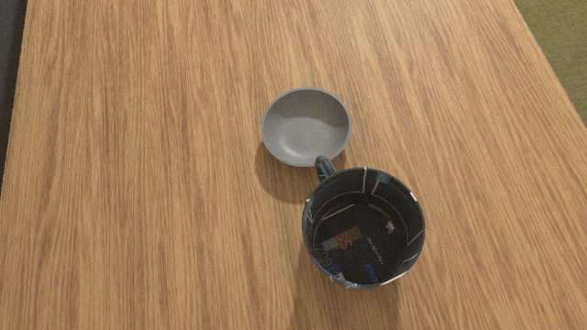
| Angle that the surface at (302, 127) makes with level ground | 0 degrees |
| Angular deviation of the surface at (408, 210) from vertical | 3 degrees |
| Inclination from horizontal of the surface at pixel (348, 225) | 0 degrees |
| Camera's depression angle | 66 degrees |
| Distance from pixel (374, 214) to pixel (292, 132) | 123 mm |
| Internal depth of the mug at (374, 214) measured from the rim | 72 mm |
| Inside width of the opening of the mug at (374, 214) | 89 mm |
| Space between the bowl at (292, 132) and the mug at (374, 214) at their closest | 12 mm |
